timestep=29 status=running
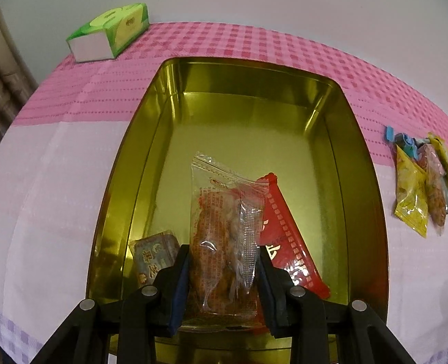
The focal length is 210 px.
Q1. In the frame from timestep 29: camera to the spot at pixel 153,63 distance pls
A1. about 25.4 cm

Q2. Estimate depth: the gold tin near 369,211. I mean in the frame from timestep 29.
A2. about 12.7 cm

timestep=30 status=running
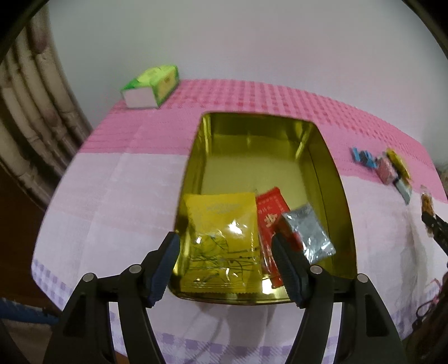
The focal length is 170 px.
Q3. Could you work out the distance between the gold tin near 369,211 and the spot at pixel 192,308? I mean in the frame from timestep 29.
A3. about 13.4 cm

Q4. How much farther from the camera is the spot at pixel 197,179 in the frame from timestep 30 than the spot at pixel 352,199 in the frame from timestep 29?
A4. 6.3 cm

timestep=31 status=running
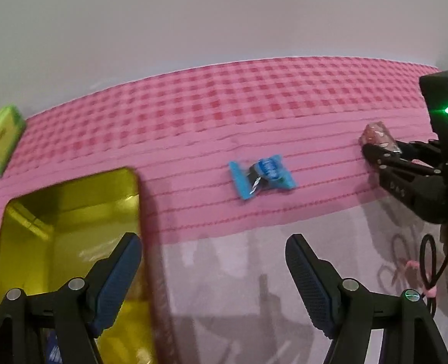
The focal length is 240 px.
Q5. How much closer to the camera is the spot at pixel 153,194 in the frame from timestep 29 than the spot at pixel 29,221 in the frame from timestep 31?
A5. 4.7 cm

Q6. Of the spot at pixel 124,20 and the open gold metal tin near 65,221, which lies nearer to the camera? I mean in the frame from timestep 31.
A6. the open gold metal tin near 65,221

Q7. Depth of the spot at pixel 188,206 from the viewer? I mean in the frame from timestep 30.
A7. about 16.5 cm

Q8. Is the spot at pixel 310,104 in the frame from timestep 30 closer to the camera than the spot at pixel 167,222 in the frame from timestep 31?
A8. no

